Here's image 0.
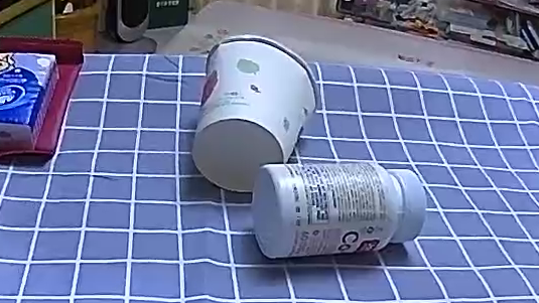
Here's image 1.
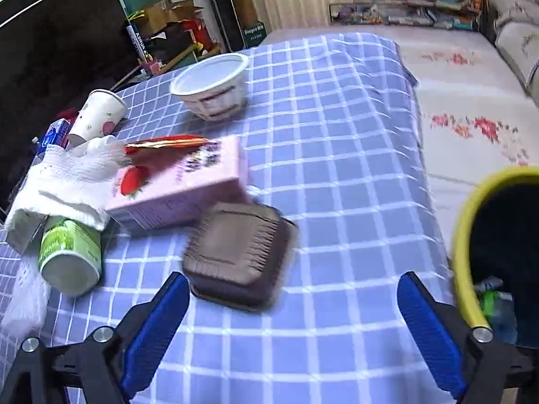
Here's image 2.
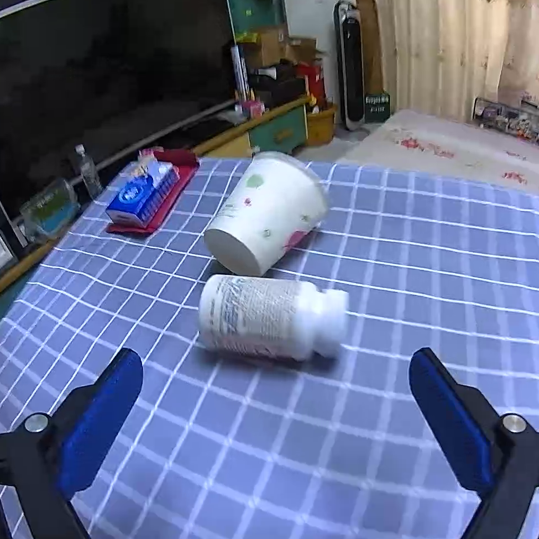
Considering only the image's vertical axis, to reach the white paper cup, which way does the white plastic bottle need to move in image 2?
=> up
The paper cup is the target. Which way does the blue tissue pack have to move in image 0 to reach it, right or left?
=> right
